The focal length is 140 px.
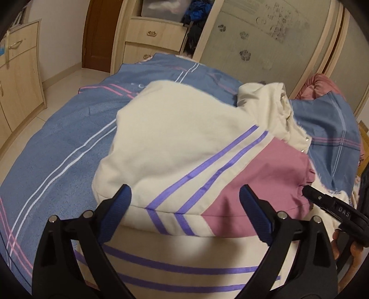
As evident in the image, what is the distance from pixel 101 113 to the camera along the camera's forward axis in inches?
7.81

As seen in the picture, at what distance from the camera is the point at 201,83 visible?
0.40 m

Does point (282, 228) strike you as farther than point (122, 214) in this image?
No

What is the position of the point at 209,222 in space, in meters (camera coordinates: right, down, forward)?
(0.022, 0.067, 0.111)

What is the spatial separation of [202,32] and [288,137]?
2.364ft

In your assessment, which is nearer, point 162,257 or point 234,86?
point 162,257

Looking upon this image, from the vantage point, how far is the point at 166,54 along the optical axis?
22.27 inches

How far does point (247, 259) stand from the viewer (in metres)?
0.11

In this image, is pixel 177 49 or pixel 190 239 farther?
pixel 177 49

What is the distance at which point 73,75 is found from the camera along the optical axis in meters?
1.11

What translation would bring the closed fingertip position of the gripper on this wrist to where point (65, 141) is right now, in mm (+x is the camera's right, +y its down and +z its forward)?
(-169, -42, 17)

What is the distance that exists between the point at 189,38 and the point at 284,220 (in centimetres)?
92.8

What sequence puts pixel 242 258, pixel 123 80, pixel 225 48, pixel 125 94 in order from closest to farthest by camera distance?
pixel 242 258
pixel 125 94
pixel 123 80
pixel 225 48

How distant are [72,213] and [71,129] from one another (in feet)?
0.43

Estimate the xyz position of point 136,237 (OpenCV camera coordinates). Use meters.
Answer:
(-0.040, 0.076, 0.097)

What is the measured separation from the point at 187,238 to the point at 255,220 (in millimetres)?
65

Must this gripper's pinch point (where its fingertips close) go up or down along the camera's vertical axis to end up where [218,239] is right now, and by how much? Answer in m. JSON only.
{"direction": "down", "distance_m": 0.057}

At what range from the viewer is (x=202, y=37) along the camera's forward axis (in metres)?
0.62

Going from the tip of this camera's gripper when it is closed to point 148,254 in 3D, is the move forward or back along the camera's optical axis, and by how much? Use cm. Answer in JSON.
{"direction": "back", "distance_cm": 4.1}

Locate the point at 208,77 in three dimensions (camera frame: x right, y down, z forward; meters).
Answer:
(0.081, -0.243, 0.448)

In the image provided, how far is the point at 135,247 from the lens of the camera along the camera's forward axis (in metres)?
0.09

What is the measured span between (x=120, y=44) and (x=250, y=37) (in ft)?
2.70

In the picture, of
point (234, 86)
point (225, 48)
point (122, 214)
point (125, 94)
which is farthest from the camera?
point (225, 48)

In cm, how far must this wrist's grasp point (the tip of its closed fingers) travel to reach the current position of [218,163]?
3.8

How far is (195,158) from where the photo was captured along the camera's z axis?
0.13 m

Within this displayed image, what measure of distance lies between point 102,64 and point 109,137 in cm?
165.1

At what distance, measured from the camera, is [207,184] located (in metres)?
0.12
